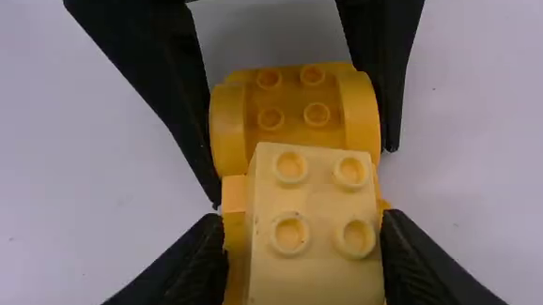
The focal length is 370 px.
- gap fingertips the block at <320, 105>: 0.042 metres
